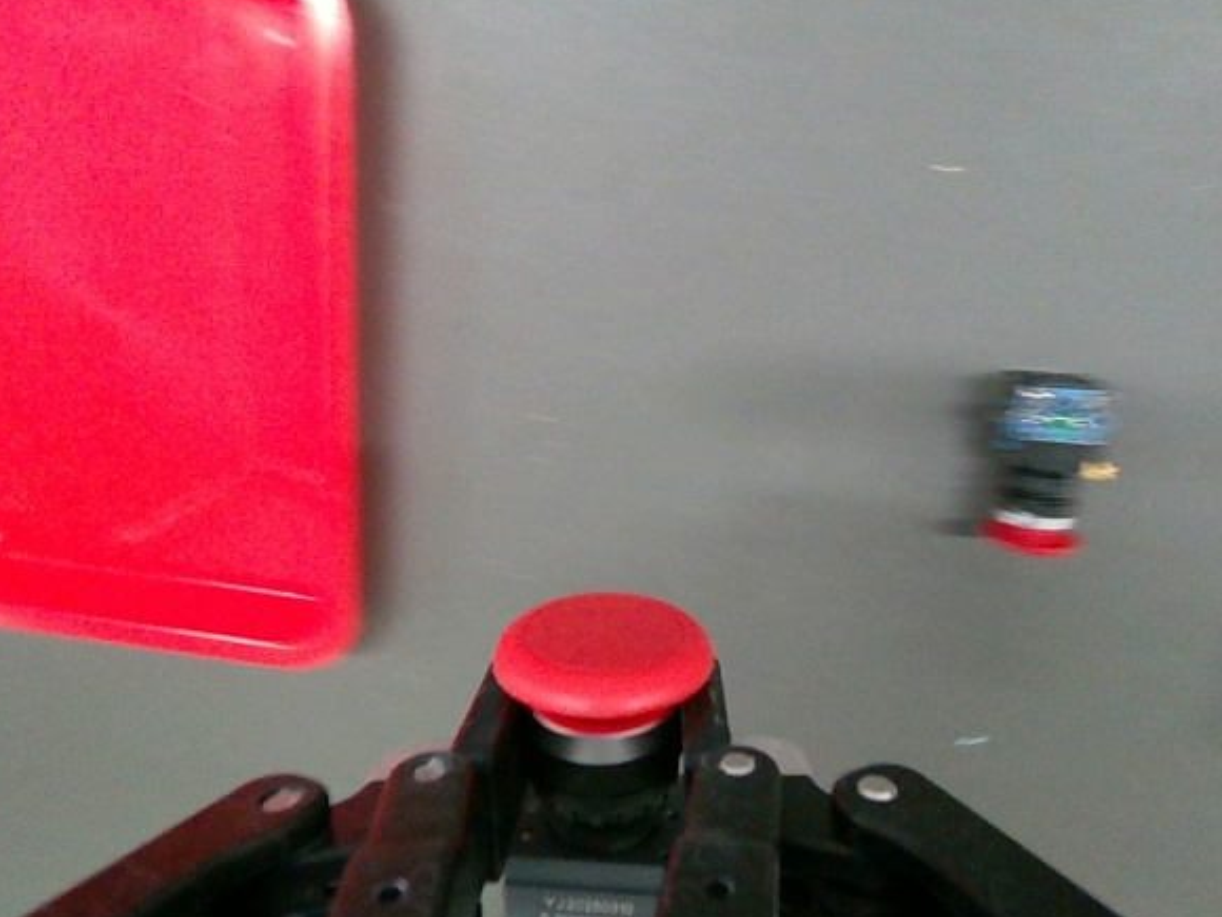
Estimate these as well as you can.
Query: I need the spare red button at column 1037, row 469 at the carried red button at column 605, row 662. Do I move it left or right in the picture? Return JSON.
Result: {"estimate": "left"}
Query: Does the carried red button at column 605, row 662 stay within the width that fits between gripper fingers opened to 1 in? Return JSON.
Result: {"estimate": false}
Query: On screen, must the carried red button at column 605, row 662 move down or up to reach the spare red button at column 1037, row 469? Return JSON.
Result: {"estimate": "up"}
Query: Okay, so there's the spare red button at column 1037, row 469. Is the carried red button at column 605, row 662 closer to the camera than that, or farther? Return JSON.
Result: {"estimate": "closer"}
